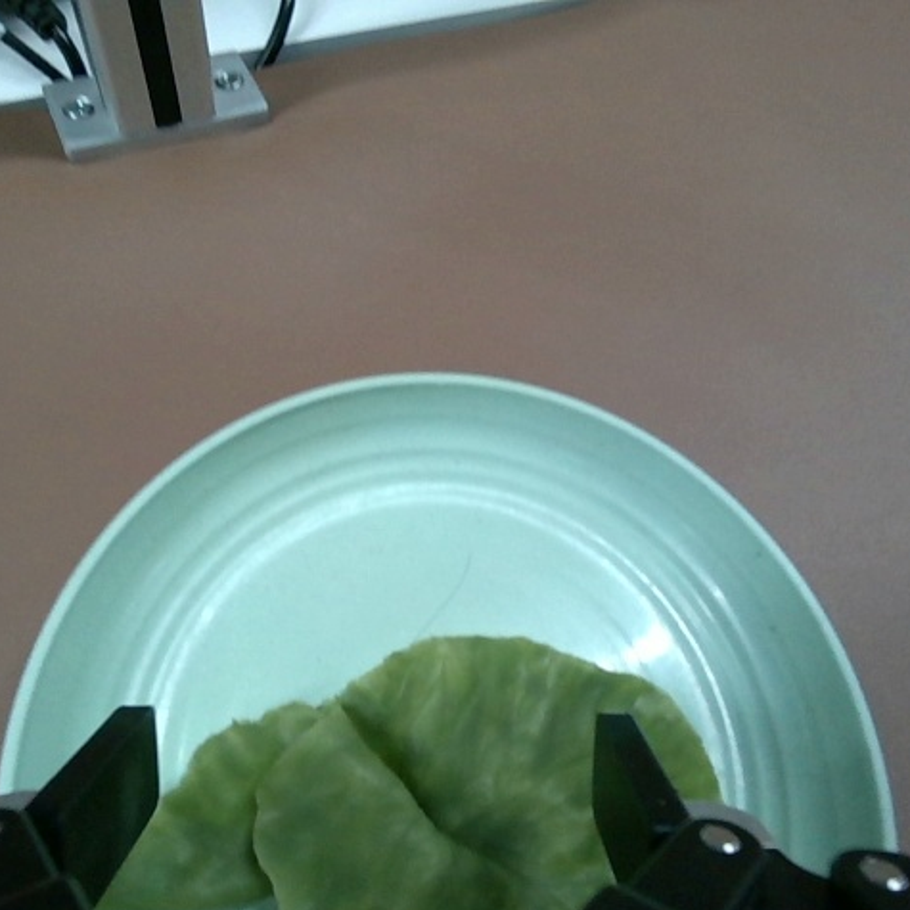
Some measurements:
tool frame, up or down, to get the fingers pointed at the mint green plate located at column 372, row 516 up
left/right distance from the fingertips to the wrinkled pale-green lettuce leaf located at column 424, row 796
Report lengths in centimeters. 1.0 cm right
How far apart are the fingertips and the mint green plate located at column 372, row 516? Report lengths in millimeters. 68 mm
